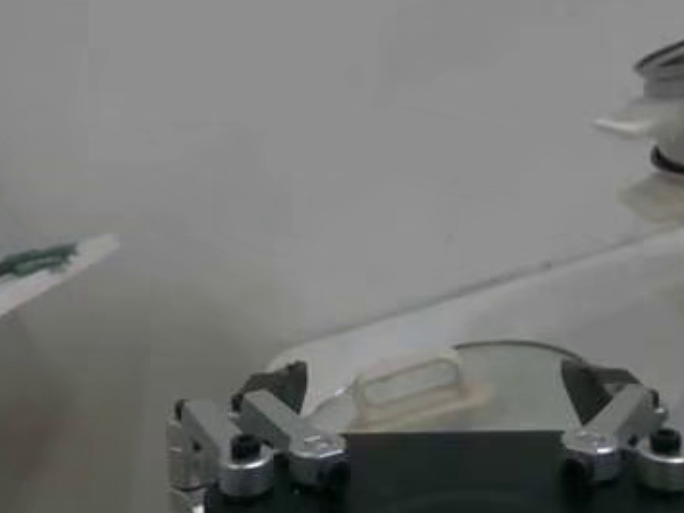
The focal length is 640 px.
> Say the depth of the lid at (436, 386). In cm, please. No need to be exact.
52cm
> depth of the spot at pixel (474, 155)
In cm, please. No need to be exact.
71cm
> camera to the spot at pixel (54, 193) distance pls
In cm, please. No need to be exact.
78cm
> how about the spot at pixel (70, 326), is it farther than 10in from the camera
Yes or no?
yes
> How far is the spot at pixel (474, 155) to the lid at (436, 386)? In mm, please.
302mm
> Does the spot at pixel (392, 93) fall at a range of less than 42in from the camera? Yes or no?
yes
